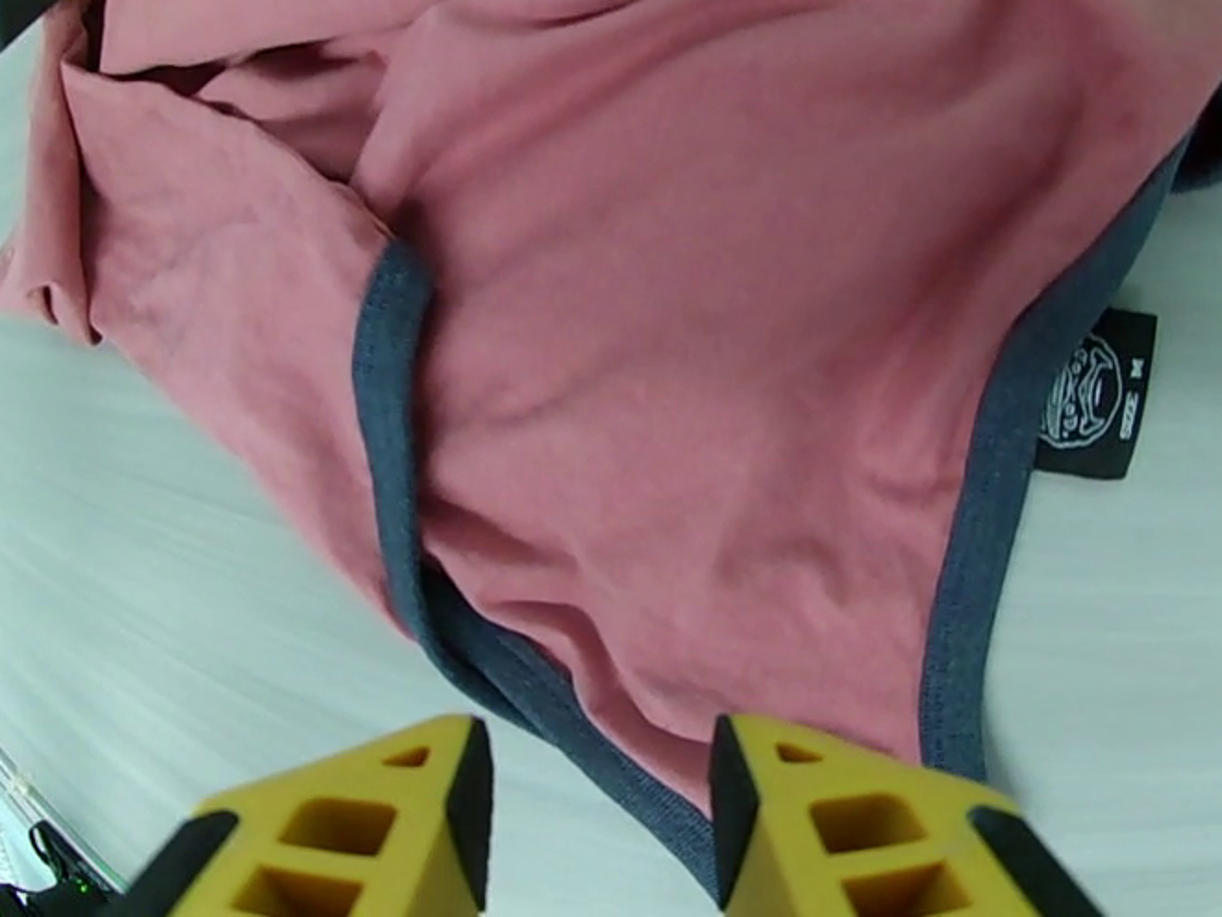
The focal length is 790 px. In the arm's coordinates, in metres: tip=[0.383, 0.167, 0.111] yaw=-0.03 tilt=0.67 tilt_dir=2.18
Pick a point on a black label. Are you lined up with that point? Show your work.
Black label: pixel (1097, 393)
Where the gripper would land, going straight down: (798, 585)
Error right in the picture ≈ 0.072 m
Error up in the picture ≈ 0.043 m
Picture right, in the arm's axes = (cos(yaw), sin(yaw)) = (cos(-0.03), sin(-0.03)) = (1.000, -0.030)
Picture up, in the arm's axes = (-sin(yaw), cos(yaw)) = (0.030, 1.000)
Move = error right × picture right + error up × picture up = 0.072 × (1.000, -0.030) + 0.043 × (0.030, 1.000) = (0.073, 0.041) m
New position = tip + move = (0.383, 0.167) + (0.073, 0.041) = (0.456, 0.208) m
Distance to move = √(0.073² + 0.041²) = 0.084 m
Lined up (within 0.02 m)? 0.084 ≥ 0.02, so no
